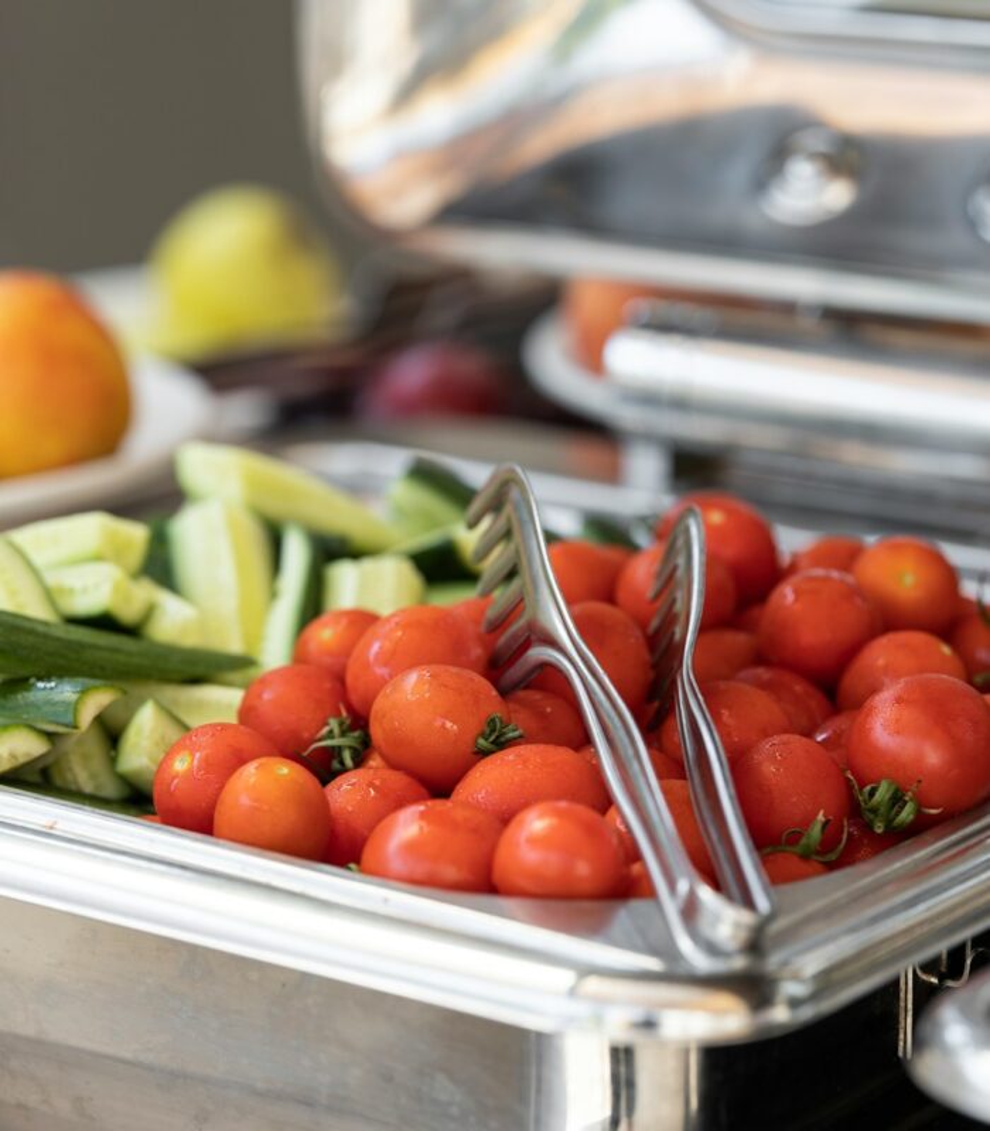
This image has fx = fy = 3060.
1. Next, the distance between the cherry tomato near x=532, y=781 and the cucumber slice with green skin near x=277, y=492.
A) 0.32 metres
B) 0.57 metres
A)
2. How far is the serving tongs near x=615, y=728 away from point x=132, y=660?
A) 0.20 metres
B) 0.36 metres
A)
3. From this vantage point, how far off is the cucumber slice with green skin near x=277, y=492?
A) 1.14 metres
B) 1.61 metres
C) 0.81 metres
A)
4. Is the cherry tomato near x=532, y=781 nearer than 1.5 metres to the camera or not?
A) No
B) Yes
B)
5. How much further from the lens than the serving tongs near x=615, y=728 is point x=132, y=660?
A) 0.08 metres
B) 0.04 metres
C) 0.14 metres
C)
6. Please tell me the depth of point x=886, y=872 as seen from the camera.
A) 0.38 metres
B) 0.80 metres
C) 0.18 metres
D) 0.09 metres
B)
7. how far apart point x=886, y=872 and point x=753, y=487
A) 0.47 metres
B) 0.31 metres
A)
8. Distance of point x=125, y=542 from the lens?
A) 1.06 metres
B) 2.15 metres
A)
